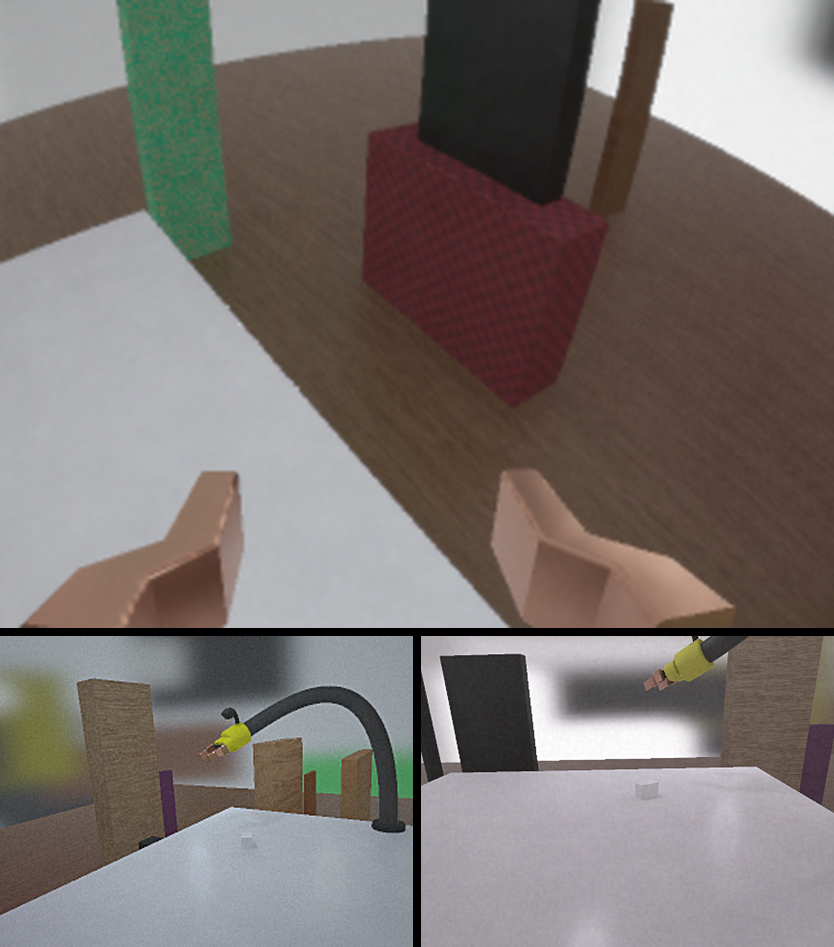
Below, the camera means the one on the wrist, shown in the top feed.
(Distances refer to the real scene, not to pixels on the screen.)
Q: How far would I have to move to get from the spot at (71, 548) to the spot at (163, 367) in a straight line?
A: My estimate is 196 mm.
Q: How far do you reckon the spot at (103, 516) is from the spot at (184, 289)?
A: Somewhere around 285 mm.
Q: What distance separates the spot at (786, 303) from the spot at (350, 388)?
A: Around 2040 mm, point to point.
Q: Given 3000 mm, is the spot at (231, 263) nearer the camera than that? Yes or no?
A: yes
